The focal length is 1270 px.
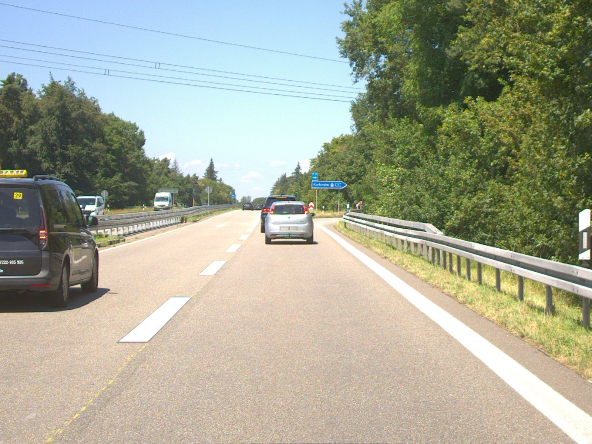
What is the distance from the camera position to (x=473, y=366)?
12.1 m

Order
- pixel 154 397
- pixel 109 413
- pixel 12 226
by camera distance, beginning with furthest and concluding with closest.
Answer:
pixel 12 226 → pixel 154 397 → pixel 109 413

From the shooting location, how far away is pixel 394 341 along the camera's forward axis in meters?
14.3

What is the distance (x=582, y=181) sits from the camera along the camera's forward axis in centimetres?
2000

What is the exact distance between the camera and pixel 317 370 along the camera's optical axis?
1171 centimetres

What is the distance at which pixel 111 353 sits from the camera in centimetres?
1315

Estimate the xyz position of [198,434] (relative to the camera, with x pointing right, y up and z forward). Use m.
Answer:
(-0.65, -1.40, 8.42)

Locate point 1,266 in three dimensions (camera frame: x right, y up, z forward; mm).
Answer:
(-3537, -535, 15264)

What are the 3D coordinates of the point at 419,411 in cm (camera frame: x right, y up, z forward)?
(92, -140, 946)

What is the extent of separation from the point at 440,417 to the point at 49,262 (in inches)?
294

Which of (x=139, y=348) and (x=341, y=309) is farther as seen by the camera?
(x=341, y=309)

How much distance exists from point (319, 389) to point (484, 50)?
29.9m

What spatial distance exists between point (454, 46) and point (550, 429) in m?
41.3

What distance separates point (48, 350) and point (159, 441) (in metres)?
5.27

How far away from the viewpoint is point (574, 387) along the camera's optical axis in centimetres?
1065

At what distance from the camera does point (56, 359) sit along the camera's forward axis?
41.0 feet

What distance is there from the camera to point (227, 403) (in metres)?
9.79

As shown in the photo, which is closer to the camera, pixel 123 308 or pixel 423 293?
pixel 123 308

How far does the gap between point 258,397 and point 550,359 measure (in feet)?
12.2

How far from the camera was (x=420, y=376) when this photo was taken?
448 inches

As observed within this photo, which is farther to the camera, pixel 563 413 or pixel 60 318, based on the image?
pixel 60 318

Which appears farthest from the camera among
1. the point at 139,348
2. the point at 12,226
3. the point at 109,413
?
the point at 12,226

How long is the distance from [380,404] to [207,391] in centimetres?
156
